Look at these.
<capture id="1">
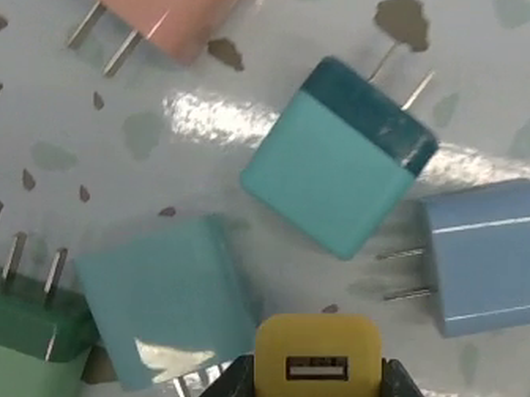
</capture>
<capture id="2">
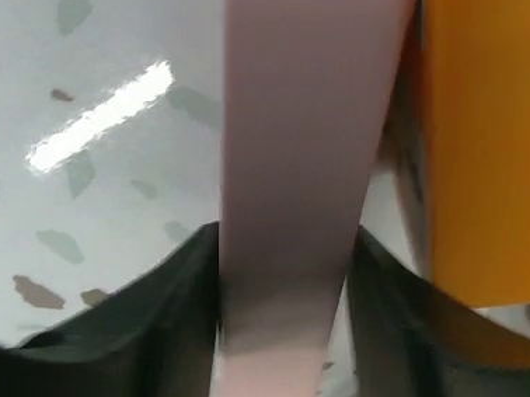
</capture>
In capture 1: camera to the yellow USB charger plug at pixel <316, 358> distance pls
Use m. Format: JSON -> {"answer_m": 0.116}
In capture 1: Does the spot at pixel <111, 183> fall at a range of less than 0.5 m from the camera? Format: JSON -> {"answer": true}
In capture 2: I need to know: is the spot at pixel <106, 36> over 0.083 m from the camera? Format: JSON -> {"answer": true}
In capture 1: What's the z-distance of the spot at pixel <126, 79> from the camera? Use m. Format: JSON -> {"answer_m": 0.202}
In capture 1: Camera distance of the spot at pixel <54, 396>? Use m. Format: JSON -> {"answer_m": 0.184}
